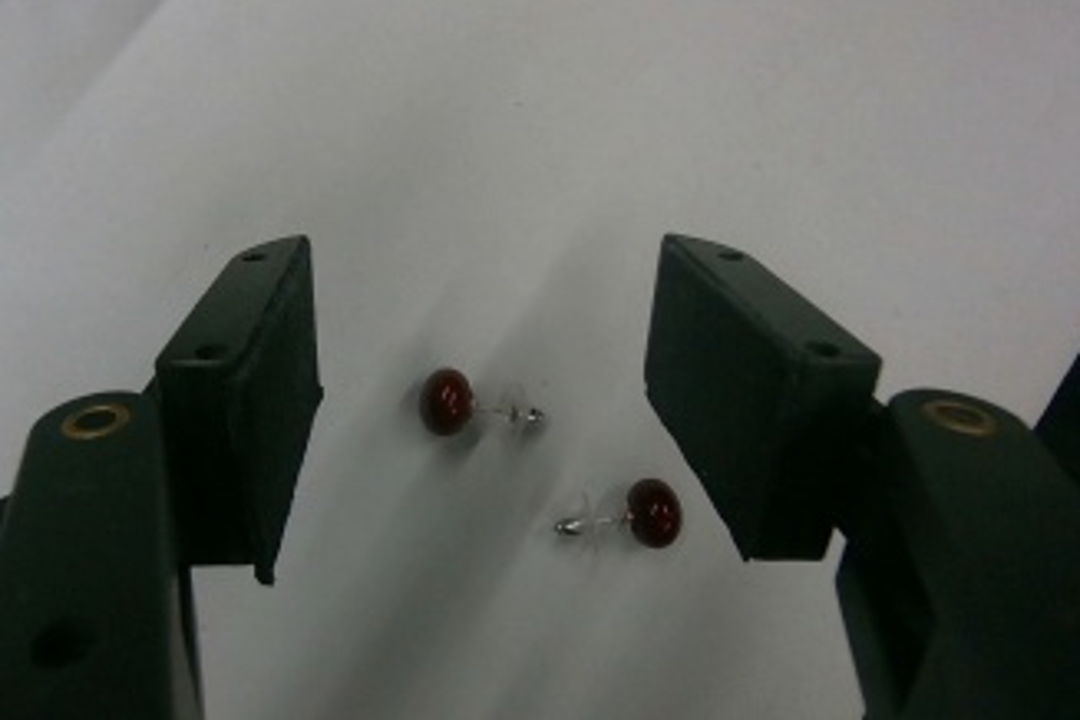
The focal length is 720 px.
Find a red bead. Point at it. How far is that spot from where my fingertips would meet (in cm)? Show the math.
Where the fingertips would meet: pixel (500, 336), depth ≈ 11.2 cm
Red bead: pixel (447, 397), depth ≈ 12.3 cm
Ahead = object depth - fingertip depth = 12.3 - 11.2 = 1.1 cm
Right of the fingertips ≈ -0.8 cm
Down from the fingertips ≈ 1.1 cm
Total distance = sqrt(ahead^2 + right^2 + down^2) = sqrt(1.1^2 + (-0.8)^2 + 1.1^2) = 1.7 cm
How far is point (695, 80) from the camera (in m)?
0.143
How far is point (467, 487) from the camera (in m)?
0.126
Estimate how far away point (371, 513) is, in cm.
12.5
